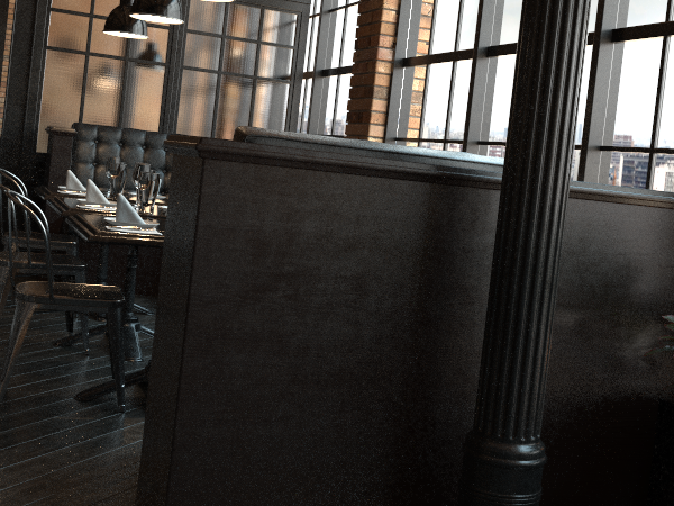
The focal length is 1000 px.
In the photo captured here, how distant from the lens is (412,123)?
265 inches

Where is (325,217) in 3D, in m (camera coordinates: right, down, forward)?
(-0.03, -0.11, 2.95)

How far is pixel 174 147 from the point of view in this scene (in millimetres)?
3093

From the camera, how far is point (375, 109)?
6918 millimetres

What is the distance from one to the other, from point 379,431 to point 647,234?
114 centimetres

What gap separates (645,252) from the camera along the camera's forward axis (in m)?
3.37

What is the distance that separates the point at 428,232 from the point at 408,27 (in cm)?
412

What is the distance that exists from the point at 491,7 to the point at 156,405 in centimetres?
356

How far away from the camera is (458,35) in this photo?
243 inches

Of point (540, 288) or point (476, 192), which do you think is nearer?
point (540, 288)

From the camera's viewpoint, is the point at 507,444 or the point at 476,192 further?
the point at 476,192

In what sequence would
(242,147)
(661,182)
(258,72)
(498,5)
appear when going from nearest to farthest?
(242,147) → (661,182) → (498,5) → (258,72)

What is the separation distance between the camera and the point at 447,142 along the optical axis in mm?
6196

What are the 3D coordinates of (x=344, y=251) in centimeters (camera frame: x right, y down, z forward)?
(2, -1, 298)

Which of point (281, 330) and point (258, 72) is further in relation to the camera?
point (258, 72)

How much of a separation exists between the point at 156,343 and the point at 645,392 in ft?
5.46

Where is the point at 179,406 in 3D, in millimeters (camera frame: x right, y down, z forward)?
(-443, 430, 2868)

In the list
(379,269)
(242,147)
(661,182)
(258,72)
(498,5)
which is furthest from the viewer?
(258,72)

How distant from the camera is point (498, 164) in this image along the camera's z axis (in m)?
3.34

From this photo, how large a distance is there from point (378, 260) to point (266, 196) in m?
0.40

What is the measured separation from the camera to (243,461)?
2956 mm

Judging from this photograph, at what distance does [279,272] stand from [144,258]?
460 cm

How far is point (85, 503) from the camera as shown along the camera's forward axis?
10.3 ft
